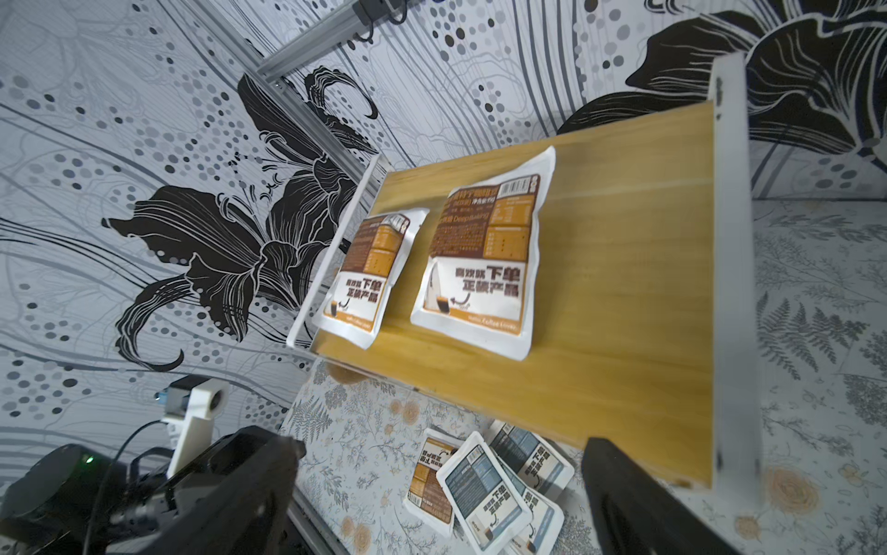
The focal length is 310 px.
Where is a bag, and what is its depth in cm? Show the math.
Location: (478, 280)
Opposite edges: (467, 342), (515, 169)
Size in pixels = √((515 − 467)² + (342 − 169)²) = 180 px
Physical size ≈ 11.1 cm
Depth = focal length × physical size ÷ size in pixels = 310 × 11.1 ÷ 180 = 19.1 cm
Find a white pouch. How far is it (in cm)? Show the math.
Location: (352, 309)
Opposite edges: (340, 336), (398, 212)
Size in pixels = √((398 − 340)² + (336 − 212)²) = 137 px
Physical size ≈ 10.7 cm
Depth = focal length × physical size ÷ size in pixels = 310 × 10.7 ÷ 137 = 24.2 cm
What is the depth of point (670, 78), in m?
0.383
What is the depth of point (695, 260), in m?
0.153
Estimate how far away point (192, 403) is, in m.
0.319
